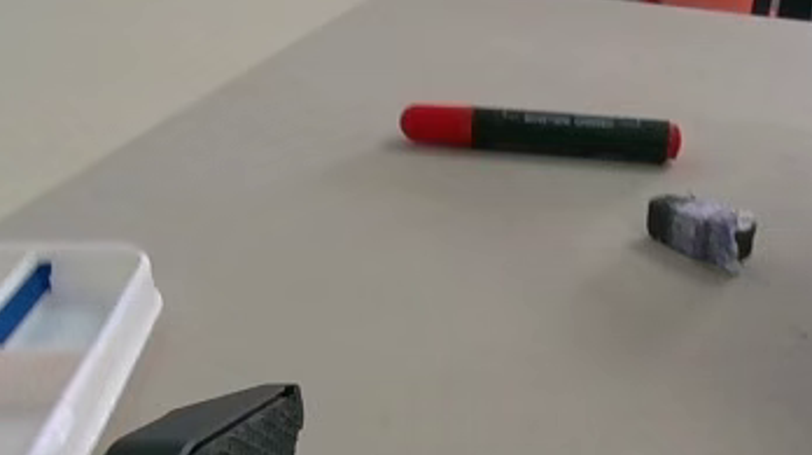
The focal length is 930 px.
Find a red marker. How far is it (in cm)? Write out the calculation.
Location: (537, 134)
Edges: (399, 122), (681, 144)
Apparent span = √((681 - 399)² + (144 - 122)²) = 283 px
Real span ≈ 12.9 cm
Distance from the camera = focal length · real span / apparent span = 930 · 12.9 / 283 = 42.4 cm
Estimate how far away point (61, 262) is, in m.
0.283
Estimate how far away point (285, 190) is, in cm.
37.0
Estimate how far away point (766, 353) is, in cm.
28.4
